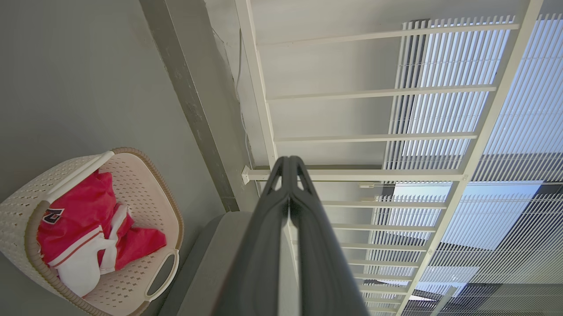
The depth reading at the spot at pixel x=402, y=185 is 107.4 centimetres.
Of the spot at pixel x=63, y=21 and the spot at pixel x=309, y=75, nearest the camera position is the spot at pixel x=63, y=21.
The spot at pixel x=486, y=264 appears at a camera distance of 139.5 centimetres.
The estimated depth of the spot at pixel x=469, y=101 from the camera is 76.7 centimetres.
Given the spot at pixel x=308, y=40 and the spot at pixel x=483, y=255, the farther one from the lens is the spot at pixel x=483, y=255.
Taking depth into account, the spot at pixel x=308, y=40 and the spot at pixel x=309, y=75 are 33.5 centimetres apart.
